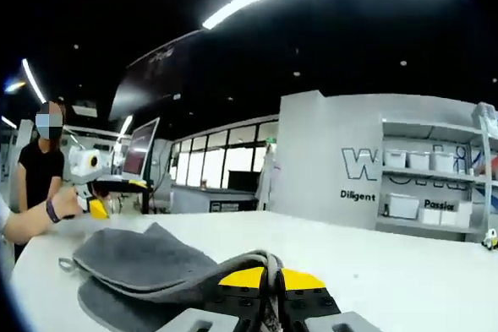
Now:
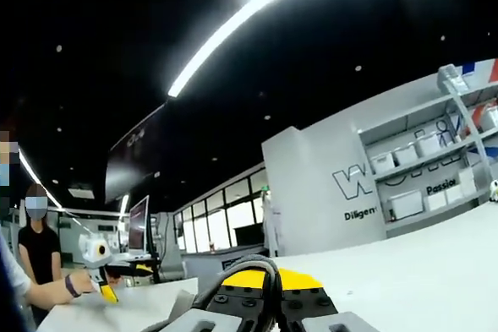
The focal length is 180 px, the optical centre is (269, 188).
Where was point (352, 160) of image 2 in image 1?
[367, 143]
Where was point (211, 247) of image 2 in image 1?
[203, 183]
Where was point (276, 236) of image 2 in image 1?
[270, 189]
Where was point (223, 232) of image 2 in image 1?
[217, 172]
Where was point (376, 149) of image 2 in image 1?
[393, 143]
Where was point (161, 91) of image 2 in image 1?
[196, 20]
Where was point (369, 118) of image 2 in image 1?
[395, 112]
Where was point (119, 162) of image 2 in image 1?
[135, 80]
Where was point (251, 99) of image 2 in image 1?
[286, 51]
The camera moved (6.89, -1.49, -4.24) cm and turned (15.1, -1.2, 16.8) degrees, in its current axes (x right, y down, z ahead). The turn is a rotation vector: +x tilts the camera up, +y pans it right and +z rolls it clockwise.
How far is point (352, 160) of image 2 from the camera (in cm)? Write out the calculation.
Match in image 1: (367, 143)
Lens distortion: too large to triangulate
Estimated depth ≈ 243.8 cm
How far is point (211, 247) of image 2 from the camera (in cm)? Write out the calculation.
Match in image 1: (203, 183)
Lens distortion: small
With the camera's turn undone = (203, 183) rotated by (-15.1, 1.2, -16.8) degrees = (213, 250)
Disparity in y = 250 - 247 = 3 px, too small to triangulate
Estimated depth ≈ 237.9 cm
